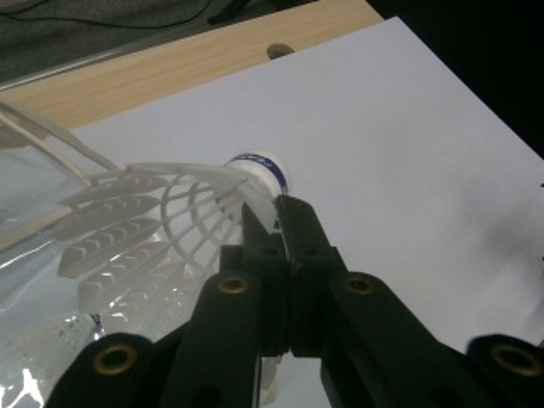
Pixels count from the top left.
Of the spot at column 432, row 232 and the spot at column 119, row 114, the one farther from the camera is the spot at column 432, row 232.
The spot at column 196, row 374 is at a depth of 2.0 inches.
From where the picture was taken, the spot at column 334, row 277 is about 3.0 inches away.
